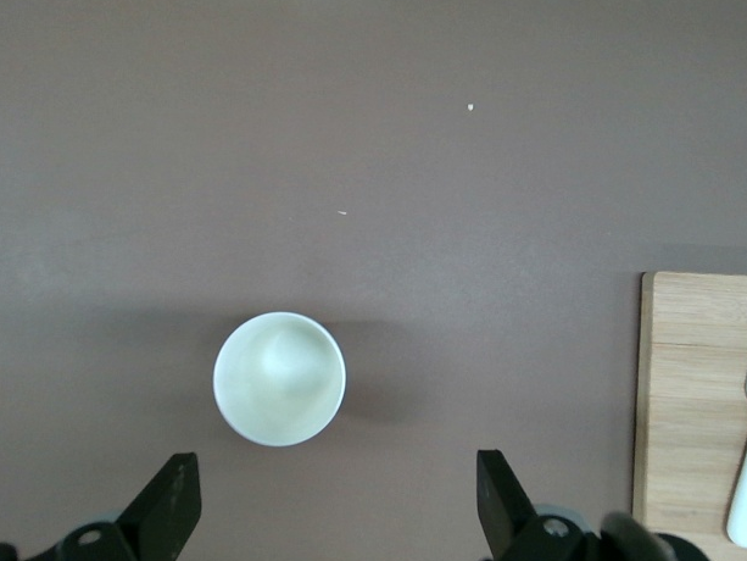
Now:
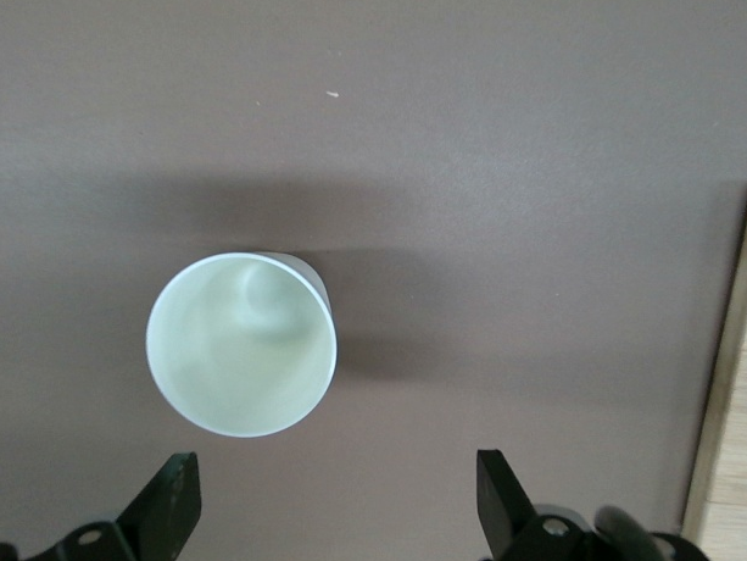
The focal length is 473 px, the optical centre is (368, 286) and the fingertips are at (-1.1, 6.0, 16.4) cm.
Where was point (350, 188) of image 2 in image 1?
[354, 277]
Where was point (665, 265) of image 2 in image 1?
[587, 333]
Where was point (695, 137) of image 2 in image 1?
[596, 242]
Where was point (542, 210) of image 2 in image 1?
[493, 292]
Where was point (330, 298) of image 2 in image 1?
[341, 350]
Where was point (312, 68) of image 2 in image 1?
[328, 195]
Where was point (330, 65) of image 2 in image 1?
[340, 193]
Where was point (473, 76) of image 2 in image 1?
[439, 201]
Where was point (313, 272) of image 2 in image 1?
[329, 332]
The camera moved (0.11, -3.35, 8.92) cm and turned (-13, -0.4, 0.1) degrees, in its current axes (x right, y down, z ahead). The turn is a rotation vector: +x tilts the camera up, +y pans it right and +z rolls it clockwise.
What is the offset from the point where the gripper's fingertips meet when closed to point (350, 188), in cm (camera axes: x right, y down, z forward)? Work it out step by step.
Match in image 1: (354, 277)
Lens distortion: small
Without the rotation = (354, 277) rotated by (13, 0.4, -0.1) degrees = (357, 167)
Disparity in y = 167 - 188 = -21 px
Pixels from centre = 167 - 286 = -119 px
Depth = (focal length * move down - pixels from centre * move ahead) / disparity = (473 * (-3.35) - (-119) * 8.92) / (-21) = (-1584.55 - (-1061.48)) / (-21) = -523.07 / (-21) = 24.9 cm
Right of the camera = (x - centre x) * depth / focal length = (350 - 368) * 24.9 / 473 = -0.9 cm
Down from the camera = (y - centre y) * depth / focal length = (188 - 286) * 24.9 / 473 = -5.2 cm
From the fingertips = (right, down, depth) - fingertips = (-0.9, -5.2, 24.9) - (-1.1, 6.0, 16.4) = (0.2, -11.2, 8.5) cm
Between the fingers? no
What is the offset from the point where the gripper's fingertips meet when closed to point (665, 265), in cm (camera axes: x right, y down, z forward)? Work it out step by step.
Match in image 1: (587, 333)
Lens distortion: small
Without the rotation = (587, 333) rotated by (13, 0.4, -0.1) degrees = (592, 225)
Disparity in x = 592 - 665 = -73 px
Pixels from centre = 592 - 368 = 224 px
Depth = (focal length * move right - pixels from centre * move ahead) / disparity = (473 * 0.11 - 224 * 8.92) / (-73) = (52.03 - 1998.08) / (-73) = -1946.05 / (-73) = 26.7 cm
Right of the camera: about 17.0 cm
Down from the camera: about -1.2 cm
From the fingertips = (right, down, depth) - fingertips = (17.0, -1.2, 26.7) - (-1.1, 6.0, 16.4) = (18.1, -7.2, 10.3) cm
Between the fingers? no
